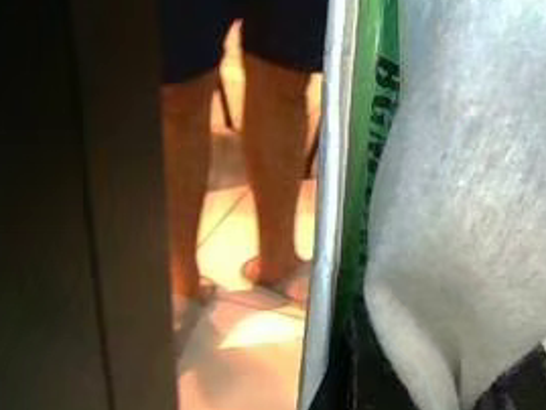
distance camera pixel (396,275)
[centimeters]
Looks like 7.1 centimeters.
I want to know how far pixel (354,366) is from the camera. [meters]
Depth: 0.073 meters.
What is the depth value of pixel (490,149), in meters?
I'd estimate 0.063 meters.
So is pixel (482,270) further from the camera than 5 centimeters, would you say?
yep
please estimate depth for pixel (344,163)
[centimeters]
About 10.8 centimeters.
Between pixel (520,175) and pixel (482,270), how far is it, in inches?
About 0.4 inches.
